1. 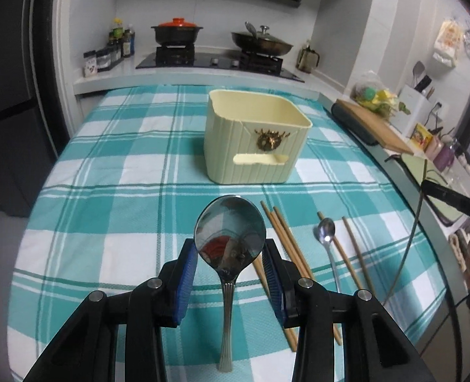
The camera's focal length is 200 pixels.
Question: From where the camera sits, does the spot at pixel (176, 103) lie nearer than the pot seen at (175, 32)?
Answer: Yes

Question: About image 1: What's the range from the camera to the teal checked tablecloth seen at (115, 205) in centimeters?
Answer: Somewhere near 27.4 centimeters.

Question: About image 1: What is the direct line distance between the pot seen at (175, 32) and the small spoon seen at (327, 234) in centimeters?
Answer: My estimate is 93.2 centimeters.

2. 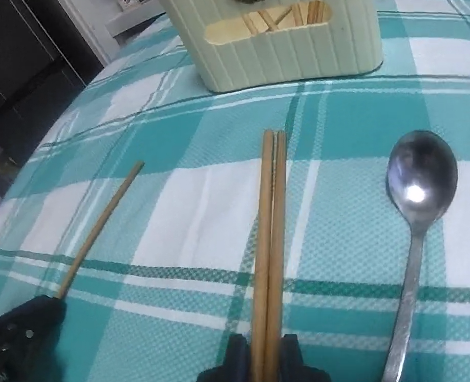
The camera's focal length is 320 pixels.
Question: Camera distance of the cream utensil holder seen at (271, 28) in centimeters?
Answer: Roughly 21.2 centimeters from the viewpoint.

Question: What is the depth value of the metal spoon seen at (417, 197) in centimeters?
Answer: Its depth is about 12.4 centimeters.

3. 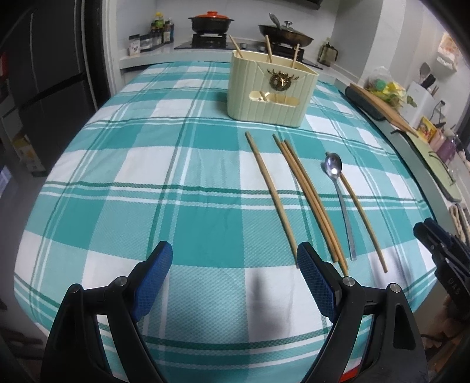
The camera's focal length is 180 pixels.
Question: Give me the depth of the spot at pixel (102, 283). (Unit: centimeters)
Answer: 13.1 centimeters from the camera.

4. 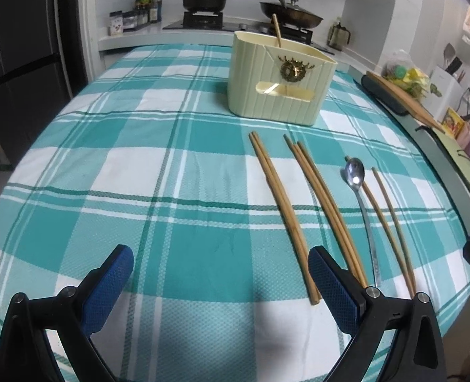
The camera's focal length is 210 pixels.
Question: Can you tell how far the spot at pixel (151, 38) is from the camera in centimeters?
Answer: The camera is 56.1 centimeters from the spot at pixel (151, 38).

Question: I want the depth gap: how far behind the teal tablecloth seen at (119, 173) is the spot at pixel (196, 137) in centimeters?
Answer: Estimated 5.8 centimeters.

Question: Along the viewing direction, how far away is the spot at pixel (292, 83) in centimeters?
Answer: Depth: 27.4 centimeters.

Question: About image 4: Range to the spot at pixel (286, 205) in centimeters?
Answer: It's 21.6 centimeters away.

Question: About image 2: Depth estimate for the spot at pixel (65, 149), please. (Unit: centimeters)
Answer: Maybe 36.1 centimeters.

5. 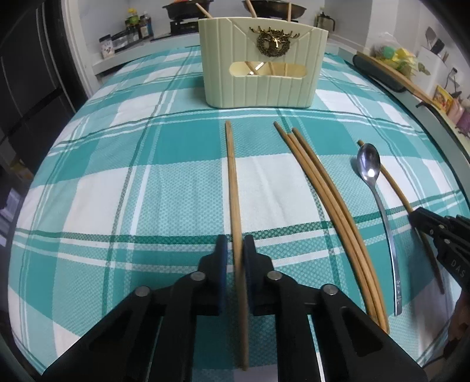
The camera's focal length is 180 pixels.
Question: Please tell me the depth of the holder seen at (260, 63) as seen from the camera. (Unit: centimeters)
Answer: Maybe 17.4 centimeters.

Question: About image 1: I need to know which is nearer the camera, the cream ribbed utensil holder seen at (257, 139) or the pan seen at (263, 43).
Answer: The cream ribbed utensil holder is nearer.

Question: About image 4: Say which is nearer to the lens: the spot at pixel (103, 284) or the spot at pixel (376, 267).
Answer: The spot at pixel (103, 284), I think.

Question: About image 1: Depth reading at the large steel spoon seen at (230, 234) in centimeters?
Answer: About 10.7 centimeters from the camera.

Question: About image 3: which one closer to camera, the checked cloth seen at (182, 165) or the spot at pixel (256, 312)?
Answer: The spot at pixel (256, 312) is in front.

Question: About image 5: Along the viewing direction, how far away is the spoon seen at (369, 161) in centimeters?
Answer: It's roughly 14.7 centimeters from the lens.

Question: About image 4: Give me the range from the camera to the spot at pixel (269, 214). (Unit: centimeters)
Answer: About 21.0 centimeters.

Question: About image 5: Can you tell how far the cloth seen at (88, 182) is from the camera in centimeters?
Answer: It's roughly 15.9 centimeters from the lens.

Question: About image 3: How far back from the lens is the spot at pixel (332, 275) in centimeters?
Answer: Looks like 7.5 centimeters.

